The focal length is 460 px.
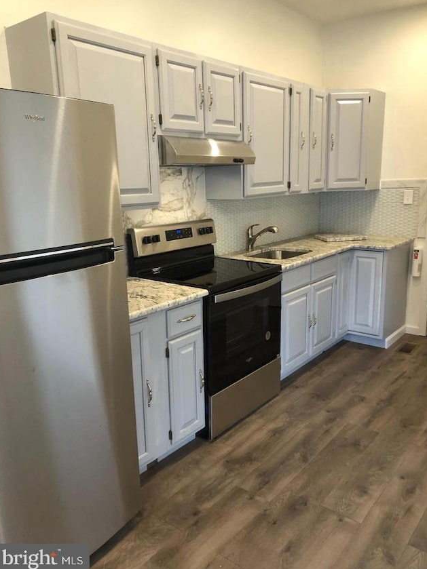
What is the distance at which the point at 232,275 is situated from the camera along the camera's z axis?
2682 mm

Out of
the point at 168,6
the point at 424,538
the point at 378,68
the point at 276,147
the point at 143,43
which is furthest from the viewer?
the point at 378,68

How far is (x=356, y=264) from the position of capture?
12.8 ft

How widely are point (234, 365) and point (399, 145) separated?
2683mm

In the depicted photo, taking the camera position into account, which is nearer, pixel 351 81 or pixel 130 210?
pixel 130 210

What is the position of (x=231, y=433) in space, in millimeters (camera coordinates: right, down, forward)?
(103, 869, 2675)

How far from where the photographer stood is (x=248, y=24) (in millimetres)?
3390

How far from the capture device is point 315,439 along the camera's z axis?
2.60m

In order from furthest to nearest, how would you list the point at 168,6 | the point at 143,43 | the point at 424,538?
1. the point at 168,6
2. the point at 143,43
3. the point at 424,538

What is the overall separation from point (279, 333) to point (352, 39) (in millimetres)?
2870

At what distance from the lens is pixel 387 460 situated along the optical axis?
7.88 feet

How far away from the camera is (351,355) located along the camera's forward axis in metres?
3.85

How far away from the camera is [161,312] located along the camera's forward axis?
219 centimetres

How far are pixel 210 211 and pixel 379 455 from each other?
74.2 inches

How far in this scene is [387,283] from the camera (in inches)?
150

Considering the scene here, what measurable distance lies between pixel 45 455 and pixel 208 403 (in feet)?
3.72

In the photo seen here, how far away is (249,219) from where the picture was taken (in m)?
3.64

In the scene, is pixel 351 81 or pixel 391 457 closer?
pixel 391 457

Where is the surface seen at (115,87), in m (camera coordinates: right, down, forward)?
(-0.45, -0.92, 2.14)

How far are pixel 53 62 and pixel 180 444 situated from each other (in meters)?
1.94

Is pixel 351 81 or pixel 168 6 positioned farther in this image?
pixel 351 81

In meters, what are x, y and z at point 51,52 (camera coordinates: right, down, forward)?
(-0.66, -0.95, 1.88)

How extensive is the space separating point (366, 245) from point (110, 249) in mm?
2705
